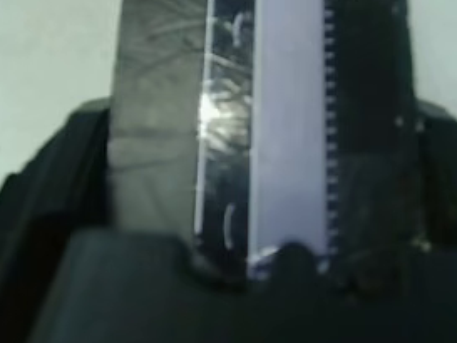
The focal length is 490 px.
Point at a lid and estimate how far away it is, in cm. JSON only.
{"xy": [260, 32], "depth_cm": 9.9}
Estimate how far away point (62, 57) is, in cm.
14.6
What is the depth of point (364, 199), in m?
0.090
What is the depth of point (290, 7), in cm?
10.1
